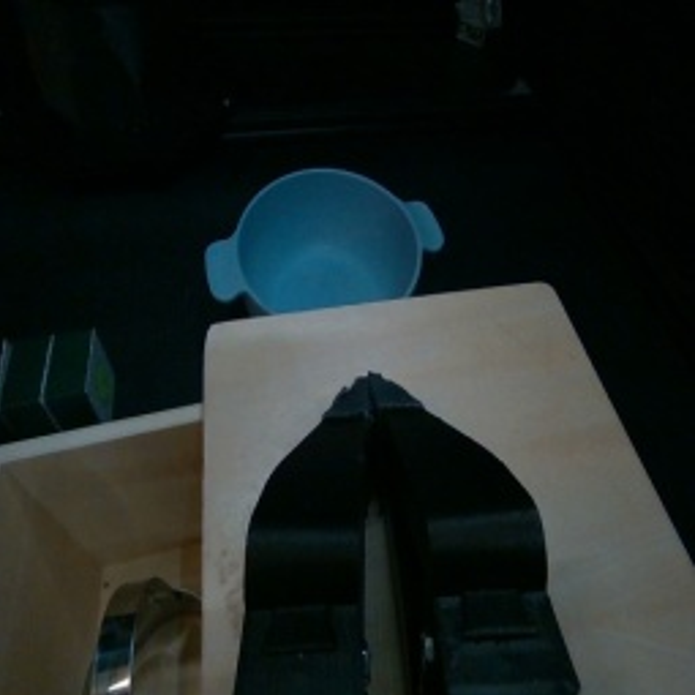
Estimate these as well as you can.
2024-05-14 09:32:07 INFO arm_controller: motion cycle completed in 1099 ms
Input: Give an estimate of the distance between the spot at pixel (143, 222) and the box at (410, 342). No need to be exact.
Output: 11 inches
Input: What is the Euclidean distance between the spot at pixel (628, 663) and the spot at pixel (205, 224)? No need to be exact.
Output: 14 inches
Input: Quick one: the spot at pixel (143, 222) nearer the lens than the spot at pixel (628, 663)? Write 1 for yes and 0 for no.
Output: 0
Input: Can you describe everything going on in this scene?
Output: A black two-fingered gripper reaches in from the bottom of a dimly lit view, over a pale wooden board or lid. Beyond it, a blue bowl with two side handles sits on a dark surface. To the left there is an open wooden compartment with a shiny metallic object inside, and some dark green box-like items sit behind it.
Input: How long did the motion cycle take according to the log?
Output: 1099 ms
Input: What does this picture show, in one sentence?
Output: A black gripper is held over a light wooden surface, with a two-handled blue bowl just beyond it in a dark setting.
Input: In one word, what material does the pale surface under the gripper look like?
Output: Wood
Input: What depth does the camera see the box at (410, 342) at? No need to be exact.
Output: 7 inches
